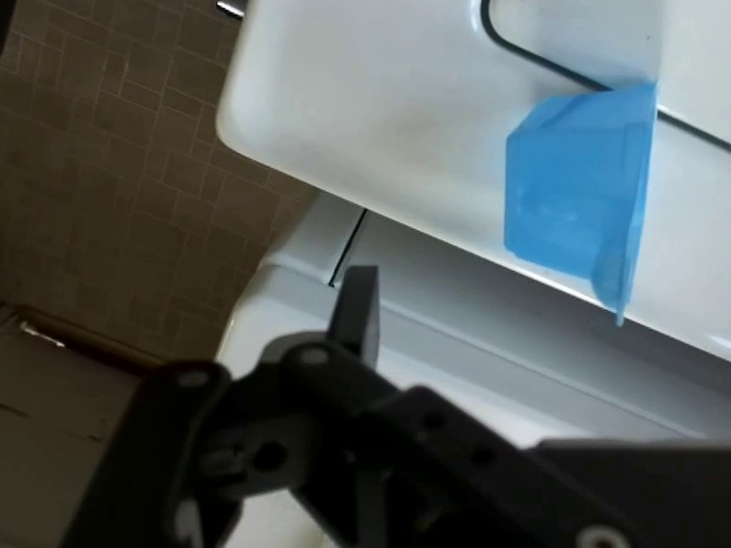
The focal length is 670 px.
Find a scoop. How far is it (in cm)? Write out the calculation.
Pixel: (577, 185)
Opposite edges: (505, 186), (645, 204)
Size in pixels = sqrt((645 - 505)^2 + (204 - 186)^2) = 141 px
Physical size: about 4.6 cm
Depth = focal length * physical size / size in pixels = 670 * 4.6 / 141 = 21.9 cm
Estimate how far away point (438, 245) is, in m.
0.42
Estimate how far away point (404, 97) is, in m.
0.27
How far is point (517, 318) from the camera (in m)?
0.39
